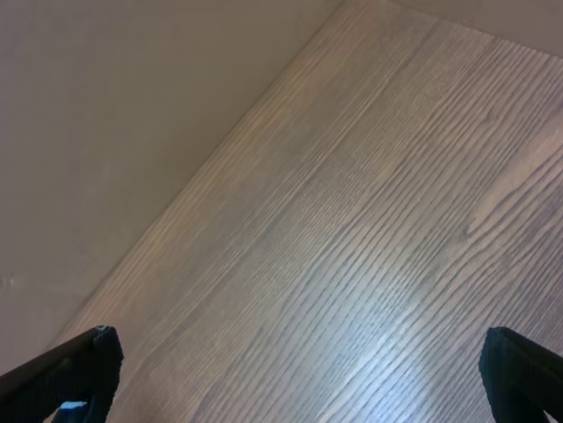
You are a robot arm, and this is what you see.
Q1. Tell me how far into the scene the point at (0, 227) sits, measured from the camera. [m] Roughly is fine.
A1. The point at (0, 227) sits about 0.46m away.

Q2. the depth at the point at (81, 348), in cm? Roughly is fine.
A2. 8cm, roughly.

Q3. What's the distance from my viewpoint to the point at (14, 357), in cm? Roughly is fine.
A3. Maybe 58cm.

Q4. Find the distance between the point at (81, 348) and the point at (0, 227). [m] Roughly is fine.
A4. About 0.47m, straight-line.

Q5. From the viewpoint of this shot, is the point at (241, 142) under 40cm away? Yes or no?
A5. no

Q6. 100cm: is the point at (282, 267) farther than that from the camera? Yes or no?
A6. no

